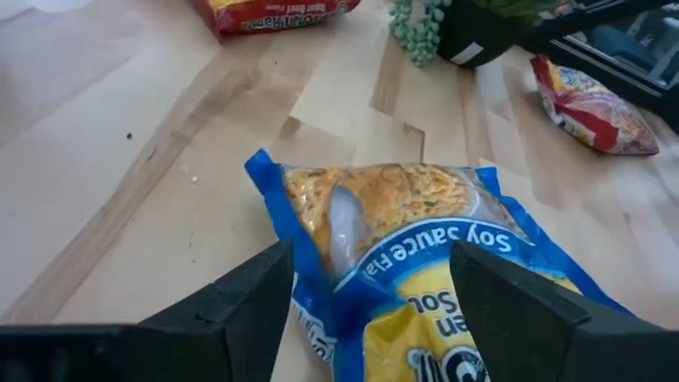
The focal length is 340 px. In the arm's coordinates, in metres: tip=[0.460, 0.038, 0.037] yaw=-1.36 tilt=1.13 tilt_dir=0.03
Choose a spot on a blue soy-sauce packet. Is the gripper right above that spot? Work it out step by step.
Blue soy-sauce packet: at (408, 229)
Spot straight below the gripper: (361, 270)
Offset right in the picture ≈ 0.021 m
Offset up in the picture ≈ 0.022 m
Picture right, in the arm's axes = (cos(yaw), sin(yaw)) = (cos(-1.36), sin(-1.36)) = (0.209, -0.978)
Picture up, in the arm's axes = (-sin(yaw), cos(yaw)) = (0.978, 0.209)
Move = offset right × picture right + offset up × picture up = 0.021 × (0.209, -0.978) + 0.022 × (0.978, 0.209) = (0.026, -0.016) m
Target = tip + move = (0.460, 0.038) + (0.026, -0.016) = (0.486, 0.022) m
Length of the move = √(0.026² + (-0.016)²) = 0.031 m
Lined up (within 0.02 m)? 0.031 ≥ 0.02, so no
